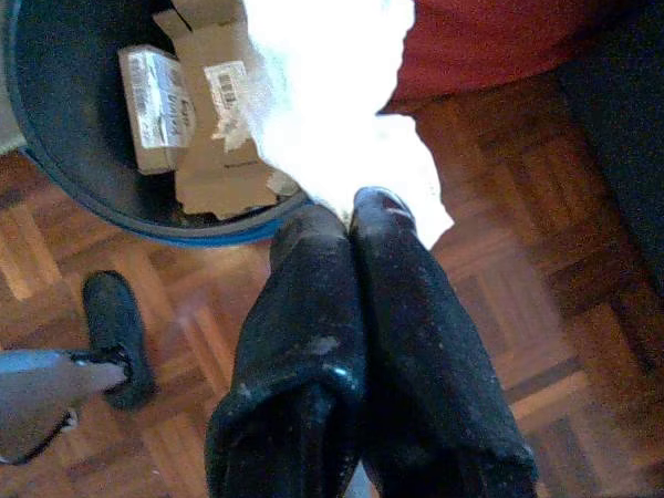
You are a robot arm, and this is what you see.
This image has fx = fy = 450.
Of the two, the spot at pixel <38, 376> and the white crumpled paper seen at <327, 109>, the one nearest the camera is the white crumpled paper seen at <327, 109>.
As the crow flies, the small box seen at <158, 94> to the white crumpled paper seen at <327, 109> is 41.6 cm.
The distance between the lens and the small box seen at <158, 94> is 46.0 cm.
The spot at pixel <574, 415> has a depth from the camera of 64.0 cm.
Of the two, the spot at pixel <168, 432> and the spot at pixel <167, 166>, the farther is the spot at pixel <168, 432>.
Straight-line distance, the spot at pixel <574, 415> to the spot at pixel <104, 470>: 67.7 cm.
Measured from the camera, the spot at pixel <104, 470> is 62.9 cm away.
Looking through the camera, the spot at pixel <470, 149> is about 61.3 cm away.
